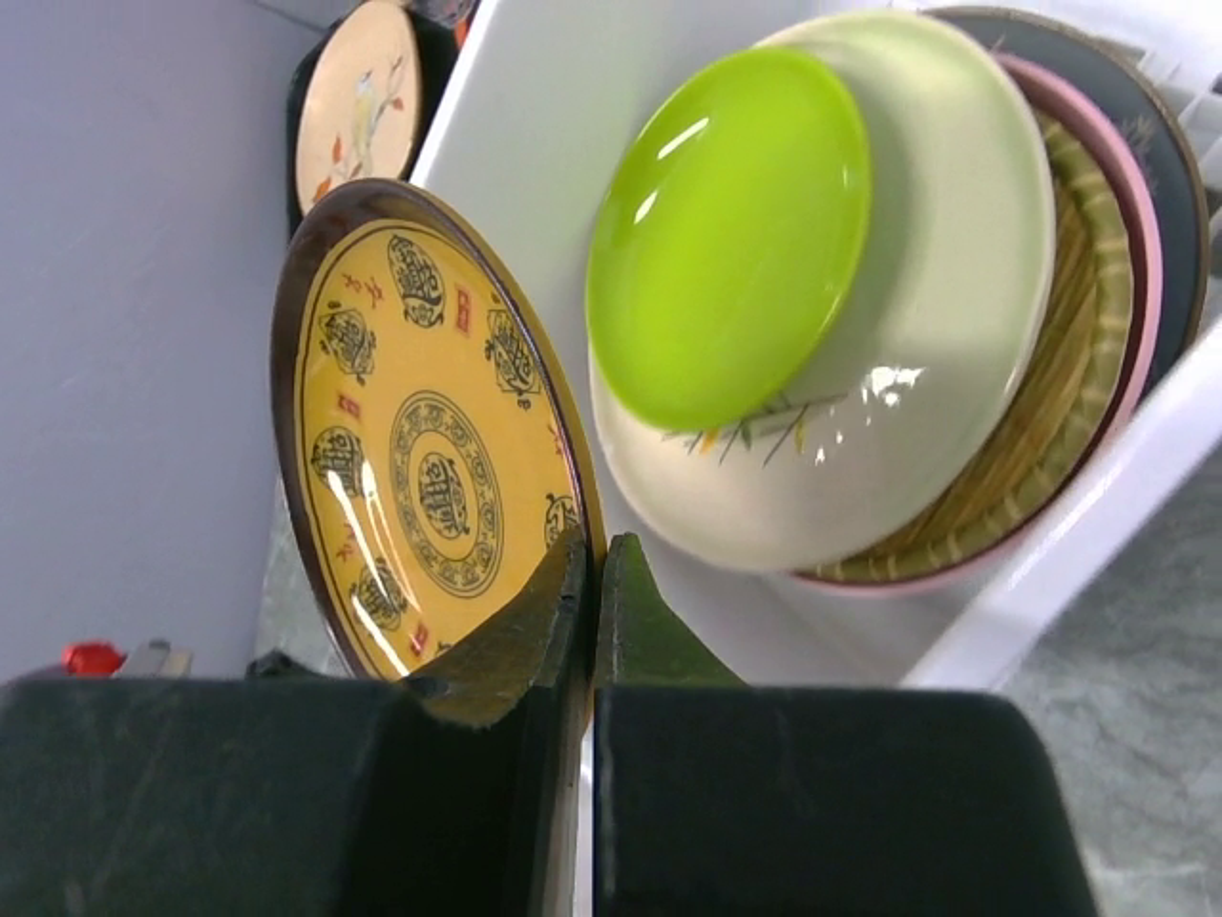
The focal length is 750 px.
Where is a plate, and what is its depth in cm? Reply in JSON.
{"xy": [791, 488], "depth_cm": 27.6}
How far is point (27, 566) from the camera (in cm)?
64.7
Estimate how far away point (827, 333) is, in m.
0.27
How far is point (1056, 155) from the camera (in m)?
0.23
